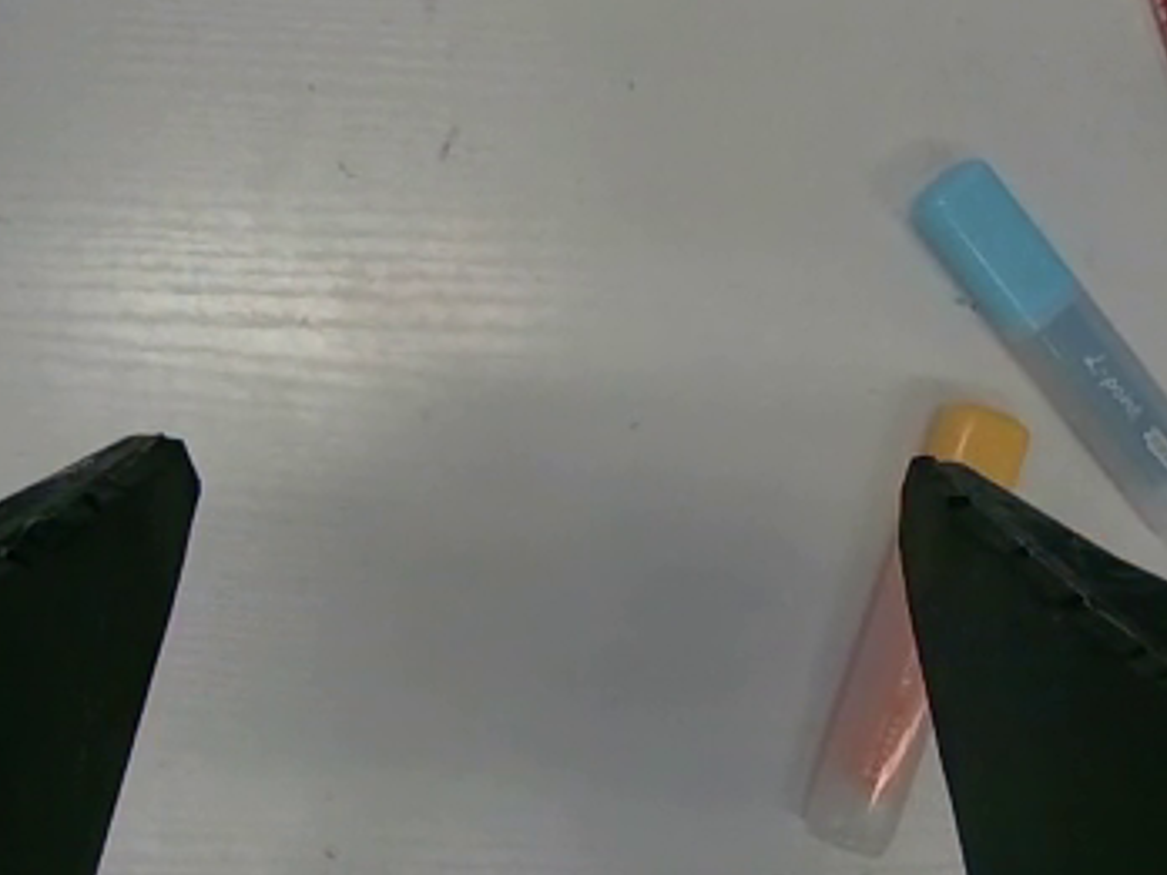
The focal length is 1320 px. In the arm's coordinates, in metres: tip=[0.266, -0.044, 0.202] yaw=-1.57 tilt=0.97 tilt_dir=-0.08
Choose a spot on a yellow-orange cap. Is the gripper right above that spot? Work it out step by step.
Yellow-orange cap: pixel (980, 437)
Spot straight below the gripper: (485, 460)
Error right in the image ≈ 0.126 m
Error up in the image ≈ 0.006 m
Image right, in the arm's axes = (cos(yaw), sin(yaw)) = (cos(-1.57), sin(-1.57)) = (0.001, -1.000)
Image up, in the arm's axes = (-sin(yaw), cos(yaw)) = (1.000, 0.001)
Move = error right × image right + error up × image up = 0.126 × (0.001, -1.000) + 0.006 × (1.000, 0.001) = (0.006, -0.126) m
New position = tip + move = (0.266, -0.044) + (0.006, -0.126) = (0.272, -0.170) m
Length of the move = √(0.006² + (-0.126)²) = 0.126 m
Lined up (within 0.02 m)? 0.126 ≥ 0.02, so no
